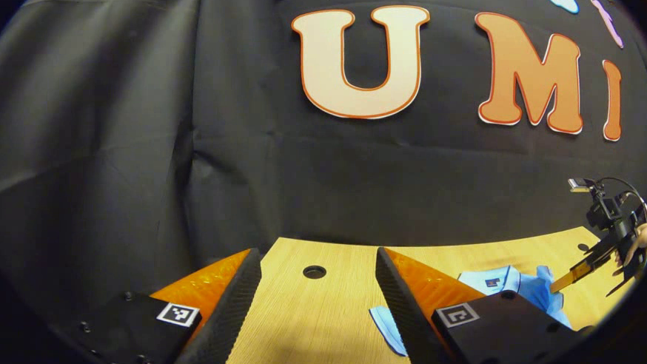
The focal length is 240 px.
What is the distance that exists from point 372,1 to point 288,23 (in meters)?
0.236

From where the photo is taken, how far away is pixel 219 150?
1.871ft

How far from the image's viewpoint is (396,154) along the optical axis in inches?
21.32

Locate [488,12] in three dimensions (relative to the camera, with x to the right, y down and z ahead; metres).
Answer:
(0.411, -0.450, 0.317)

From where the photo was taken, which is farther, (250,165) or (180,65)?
(250,165)

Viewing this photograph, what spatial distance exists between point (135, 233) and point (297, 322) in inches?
16.84

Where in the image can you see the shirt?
[512, 280]

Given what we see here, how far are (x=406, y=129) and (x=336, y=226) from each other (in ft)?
1.162

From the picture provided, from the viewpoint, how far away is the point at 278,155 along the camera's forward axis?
63.5cm

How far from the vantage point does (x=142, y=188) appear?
0.426 metres

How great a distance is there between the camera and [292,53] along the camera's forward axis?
1.724 ft

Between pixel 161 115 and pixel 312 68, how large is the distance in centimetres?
39.2

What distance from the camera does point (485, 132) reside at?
45.3 centimetres

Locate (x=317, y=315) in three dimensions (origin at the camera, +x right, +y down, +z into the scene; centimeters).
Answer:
(-1.0, 29.8, 39.5)

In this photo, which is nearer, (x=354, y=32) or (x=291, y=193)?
(x=354, y=32)

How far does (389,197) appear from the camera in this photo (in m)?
0.589

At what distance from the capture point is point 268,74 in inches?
22.28

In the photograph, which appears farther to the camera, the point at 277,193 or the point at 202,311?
the point at 277,193
